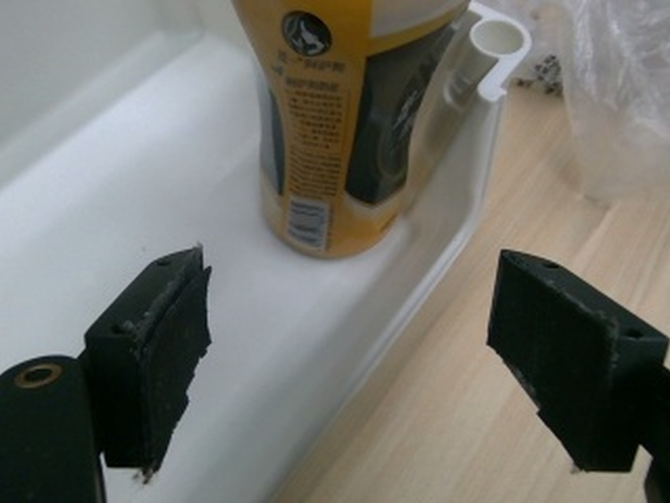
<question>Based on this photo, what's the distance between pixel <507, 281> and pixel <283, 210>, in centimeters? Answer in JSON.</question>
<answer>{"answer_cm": 9.8}</answer>
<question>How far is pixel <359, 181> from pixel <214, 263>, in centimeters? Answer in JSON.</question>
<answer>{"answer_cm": 8.0}</answer>
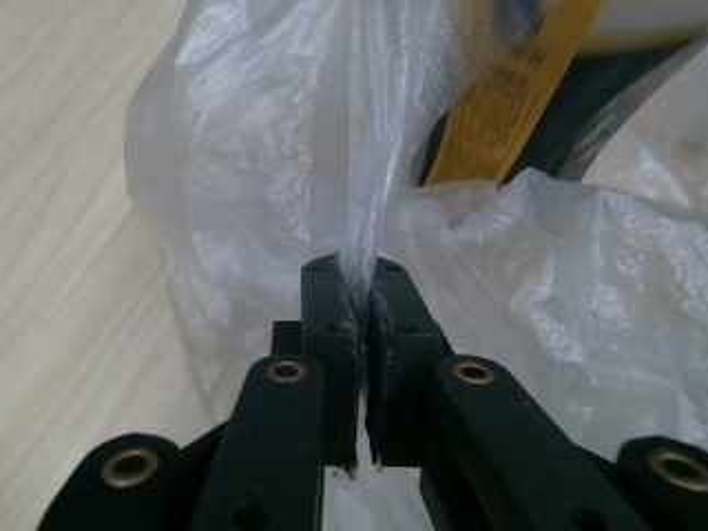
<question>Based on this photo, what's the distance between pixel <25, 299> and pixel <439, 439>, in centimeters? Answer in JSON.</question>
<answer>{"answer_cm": 18.3}</answer>
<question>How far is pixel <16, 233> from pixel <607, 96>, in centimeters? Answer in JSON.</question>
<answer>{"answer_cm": 22.0}</answer>
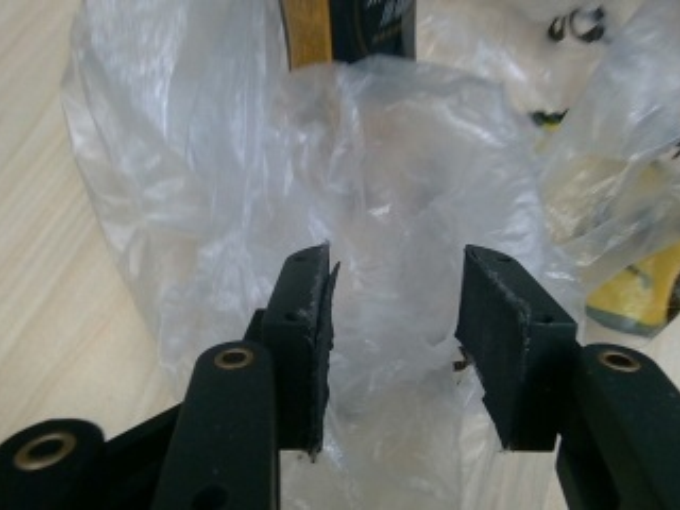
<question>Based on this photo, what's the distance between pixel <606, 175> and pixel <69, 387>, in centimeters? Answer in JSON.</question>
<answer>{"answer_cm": 21.7}</answer>
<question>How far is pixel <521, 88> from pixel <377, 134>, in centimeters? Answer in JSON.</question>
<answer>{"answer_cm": 10.7}</answer>
